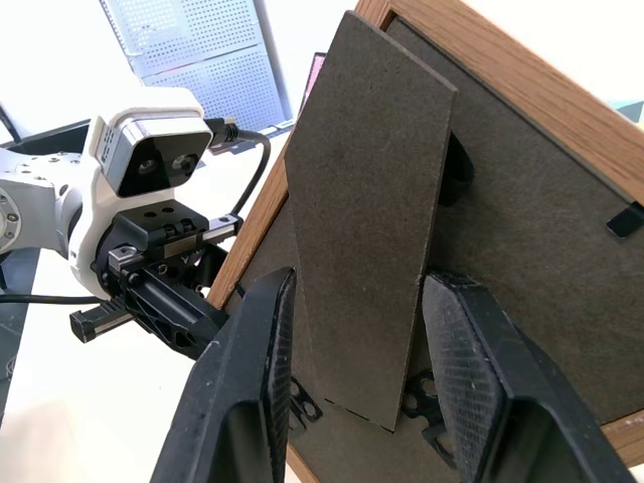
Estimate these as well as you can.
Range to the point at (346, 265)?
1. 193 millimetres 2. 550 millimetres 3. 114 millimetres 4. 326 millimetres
3
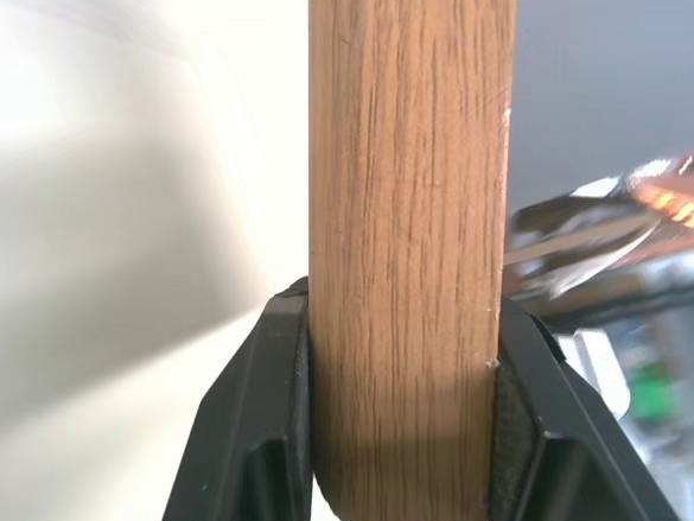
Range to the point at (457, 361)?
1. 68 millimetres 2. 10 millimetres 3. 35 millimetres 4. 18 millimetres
1
